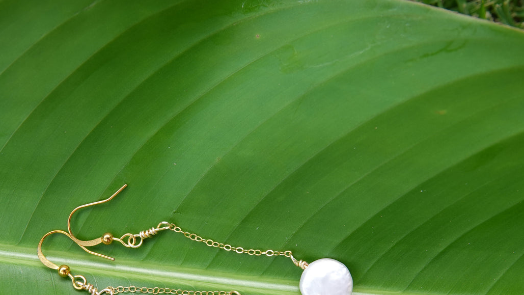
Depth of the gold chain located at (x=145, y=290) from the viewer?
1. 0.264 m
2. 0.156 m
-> 2
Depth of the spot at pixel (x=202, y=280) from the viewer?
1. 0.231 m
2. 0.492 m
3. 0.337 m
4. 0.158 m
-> 4
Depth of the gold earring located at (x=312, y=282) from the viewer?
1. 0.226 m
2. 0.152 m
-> 2
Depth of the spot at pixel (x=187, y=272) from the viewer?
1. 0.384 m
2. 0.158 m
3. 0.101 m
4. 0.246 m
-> 2
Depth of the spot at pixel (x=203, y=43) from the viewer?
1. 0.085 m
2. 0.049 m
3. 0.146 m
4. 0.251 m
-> 3
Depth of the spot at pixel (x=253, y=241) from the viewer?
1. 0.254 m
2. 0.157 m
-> 2
